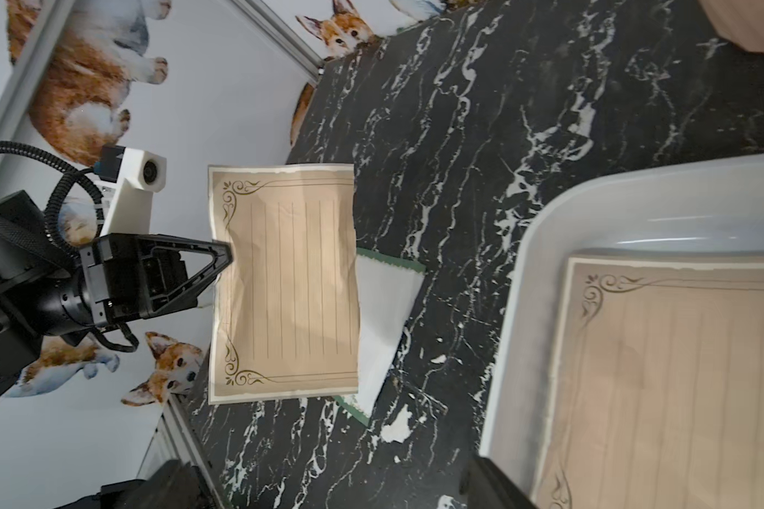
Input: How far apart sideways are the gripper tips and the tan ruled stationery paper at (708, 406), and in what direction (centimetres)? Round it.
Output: 21 cm right, roughly.
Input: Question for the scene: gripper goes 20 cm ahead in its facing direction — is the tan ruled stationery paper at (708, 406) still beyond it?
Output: no
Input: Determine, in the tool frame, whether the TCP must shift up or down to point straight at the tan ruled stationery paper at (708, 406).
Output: The gripper should go down.
